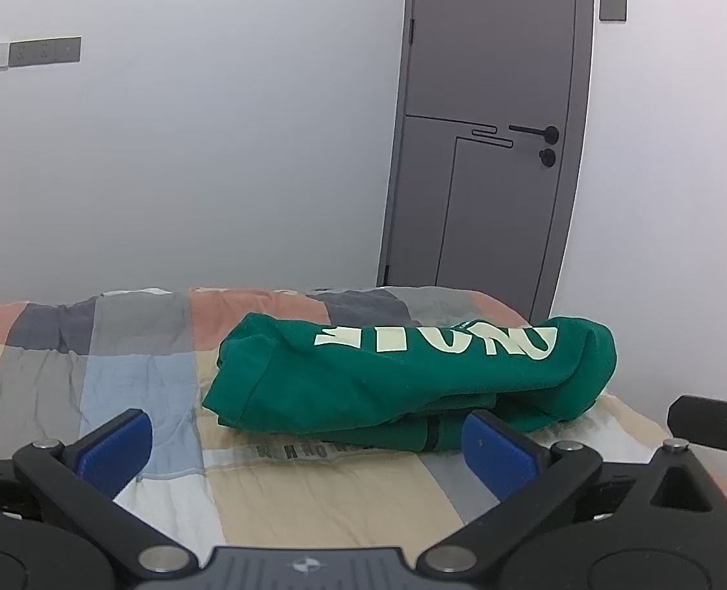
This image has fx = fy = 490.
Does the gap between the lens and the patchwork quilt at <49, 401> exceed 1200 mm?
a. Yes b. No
b
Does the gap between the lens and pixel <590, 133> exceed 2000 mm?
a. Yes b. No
b
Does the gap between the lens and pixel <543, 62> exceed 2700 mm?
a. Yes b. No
b
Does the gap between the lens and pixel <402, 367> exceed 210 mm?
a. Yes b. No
a
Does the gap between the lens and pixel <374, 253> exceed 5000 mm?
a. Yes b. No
b
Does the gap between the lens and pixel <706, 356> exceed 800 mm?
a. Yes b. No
a
